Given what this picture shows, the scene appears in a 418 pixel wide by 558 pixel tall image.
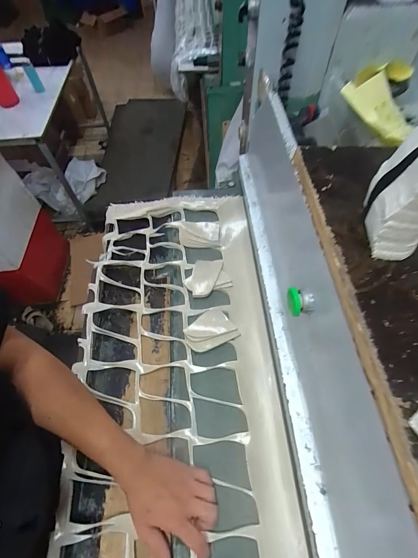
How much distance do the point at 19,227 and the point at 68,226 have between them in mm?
919

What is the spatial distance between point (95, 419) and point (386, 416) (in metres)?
0.367

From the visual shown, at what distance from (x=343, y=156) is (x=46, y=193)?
2.635 metres

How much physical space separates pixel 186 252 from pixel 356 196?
1.379ft

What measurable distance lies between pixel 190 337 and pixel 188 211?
36.5 centimetres

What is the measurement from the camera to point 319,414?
471mm

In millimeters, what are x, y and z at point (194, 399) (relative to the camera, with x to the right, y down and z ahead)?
(-25, 219, 488)

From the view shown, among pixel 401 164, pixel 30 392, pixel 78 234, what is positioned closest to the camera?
pixel 401 164

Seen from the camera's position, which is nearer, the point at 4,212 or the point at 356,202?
the point at 356,202

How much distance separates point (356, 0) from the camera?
1.582 ft

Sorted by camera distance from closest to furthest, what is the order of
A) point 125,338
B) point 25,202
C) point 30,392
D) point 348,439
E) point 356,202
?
point 356,202, point 30,392, point 348,439, point 125,338, point 25,202

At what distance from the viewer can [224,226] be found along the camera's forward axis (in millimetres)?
687

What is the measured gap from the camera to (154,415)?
483 mm

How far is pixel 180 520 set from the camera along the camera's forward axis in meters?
0.374

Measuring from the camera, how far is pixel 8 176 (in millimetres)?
1412

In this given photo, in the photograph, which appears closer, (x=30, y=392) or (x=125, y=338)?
(x=30, y=392)

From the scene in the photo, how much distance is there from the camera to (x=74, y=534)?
378mm

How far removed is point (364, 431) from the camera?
1.457 ft

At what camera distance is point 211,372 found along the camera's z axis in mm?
513

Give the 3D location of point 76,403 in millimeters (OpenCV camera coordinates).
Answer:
(-188, 176, 382)

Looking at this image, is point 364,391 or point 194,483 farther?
point 364,391

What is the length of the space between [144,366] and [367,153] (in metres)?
0.499

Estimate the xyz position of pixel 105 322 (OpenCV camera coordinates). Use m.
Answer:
(-0.223, 0.093, 0.580)
